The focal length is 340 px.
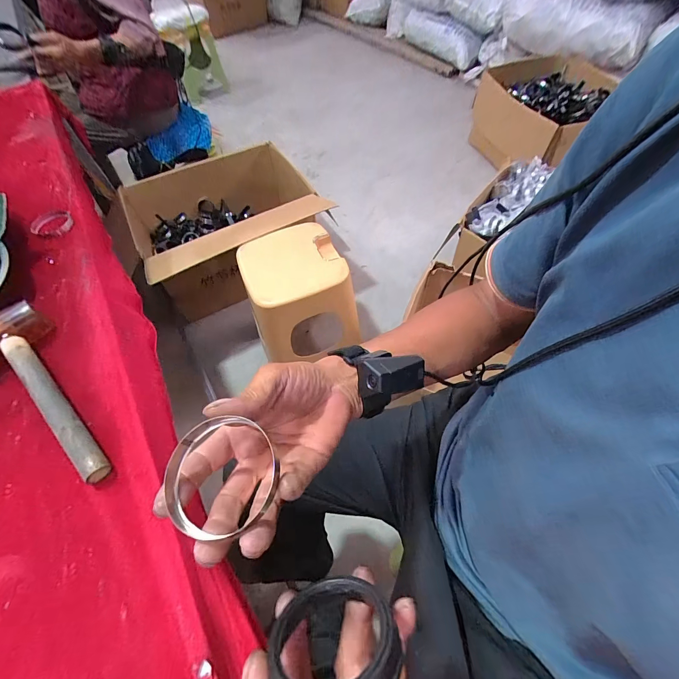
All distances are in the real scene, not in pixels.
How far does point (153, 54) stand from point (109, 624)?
50.66 inches

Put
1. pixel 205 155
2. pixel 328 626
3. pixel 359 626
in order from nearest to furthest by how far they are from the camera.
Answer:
pixel 359 626, pixel 328 626, pixel 205 155

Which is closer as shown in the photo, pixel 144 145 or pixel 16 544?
pixel 16 544

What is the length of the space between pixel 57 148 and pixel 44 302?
0.485 metres

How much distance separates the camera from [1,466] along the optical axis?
0.420 m

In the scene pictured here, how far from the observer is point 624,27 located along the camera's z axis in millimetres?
1694

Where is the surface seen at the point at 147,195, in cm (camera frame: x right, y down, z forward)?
(-71.6, -53.5, 125.6)

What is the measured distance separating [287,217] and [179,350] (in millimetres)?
577

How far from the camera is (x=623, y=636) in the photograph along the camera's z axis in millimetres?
226

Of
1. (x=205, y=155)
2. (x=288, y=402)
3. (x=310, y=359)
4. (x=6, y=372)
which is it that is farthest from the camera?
(x=205, y=155)

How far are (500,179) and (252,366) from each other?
1.150m

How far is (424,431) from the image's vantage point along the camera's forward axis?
0.502 m

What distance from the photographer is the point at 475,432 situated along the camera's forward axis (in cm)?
38.1

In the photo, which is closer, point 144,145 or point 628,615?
point 628,615

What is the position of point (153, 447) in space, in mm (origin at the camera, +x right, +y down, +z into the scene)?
(-231, 135, 421)

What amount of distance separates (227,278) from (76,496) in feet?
3.308

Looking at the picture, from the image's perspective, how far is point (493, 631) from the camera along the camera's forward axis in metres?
0.370

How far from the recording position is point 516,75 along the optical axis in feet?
5.640

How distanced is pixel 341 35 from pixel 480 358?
5.548ft

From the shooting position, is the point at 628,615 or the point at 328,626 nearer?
the point at 628,615

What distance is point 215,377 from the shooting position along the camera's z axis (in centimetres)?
121.3

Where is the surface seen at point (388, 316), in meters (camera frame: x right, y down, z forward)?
(0.207, -0.097, 1.434)

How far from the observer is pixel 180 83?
106.2 centimetres
